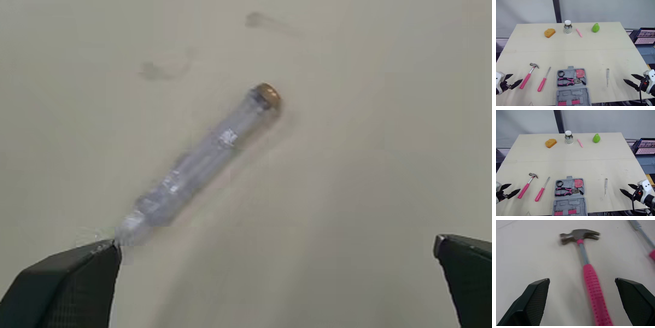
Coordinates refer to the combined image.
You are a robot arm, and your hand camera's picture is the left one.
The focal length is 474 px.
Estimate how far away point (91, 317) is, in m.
0.083
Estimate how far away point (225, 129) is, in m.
0.195
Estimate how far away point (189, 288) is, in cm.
17.6
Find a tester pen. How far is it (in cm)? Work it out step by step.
Position in the image: (203, 163)
Edges: (184, 154), (211, 181)
Size in the image = sqrt((211 - 184)^2 + (181 - 154)^2) = 38 px
Physical size: about 1.6 cm
Depth = focal length * physical size / size in the image = 474 * 1.6 / 38 = 20.0 cm
